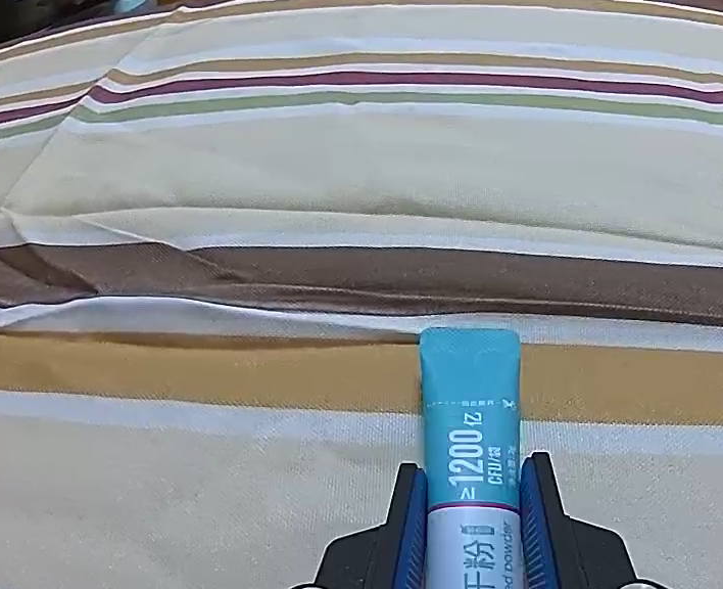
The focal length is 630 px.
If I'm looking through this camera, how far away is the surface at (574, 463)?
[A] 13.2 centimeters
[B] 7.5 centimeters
[A] 13.2 centimeters
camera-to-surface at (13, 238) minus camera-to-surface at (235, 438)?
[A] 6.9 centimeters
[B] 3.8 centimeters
[A] 6.9 centimeters
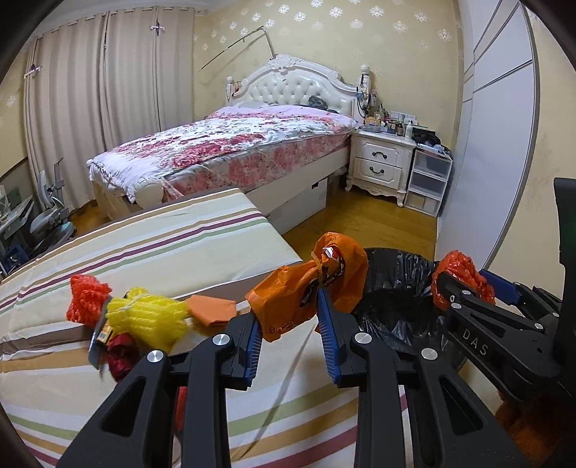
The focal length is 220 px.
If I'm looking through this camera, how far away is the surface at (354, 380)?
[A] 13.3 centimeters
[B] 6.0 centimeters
[B] 6.0 centimeters
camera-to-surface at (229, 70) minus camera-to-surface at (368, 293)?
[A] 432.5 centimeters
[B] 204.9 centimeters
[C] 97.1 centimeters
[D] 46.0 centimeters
[B] 204.9 centimeters
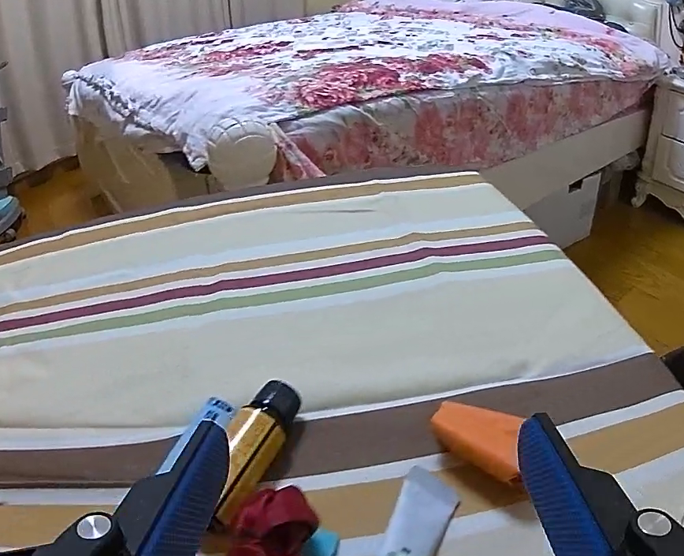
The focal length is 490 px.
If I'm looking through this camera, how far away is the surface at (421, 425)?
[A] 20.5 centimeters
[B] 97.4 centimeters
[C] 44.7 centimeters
[A] 20.5 centimeters
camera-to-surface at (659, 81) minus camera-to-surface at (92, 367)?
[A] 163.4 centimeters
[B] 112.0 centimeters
[B] 112.0 centimeters
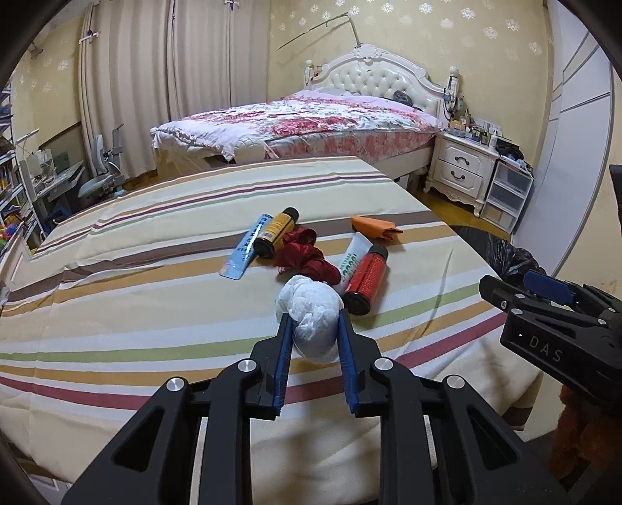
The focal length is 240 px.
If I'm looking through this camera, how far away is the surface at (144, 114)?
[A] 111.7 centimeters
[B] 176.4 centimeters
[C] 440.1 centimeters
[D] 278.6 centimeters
[B] 176.4 centimeters
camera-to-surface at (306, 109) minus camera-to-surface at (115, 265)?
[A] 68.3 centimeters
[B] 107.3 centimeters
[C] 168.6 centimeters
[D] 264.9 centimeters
[B] 107.3 centimeters
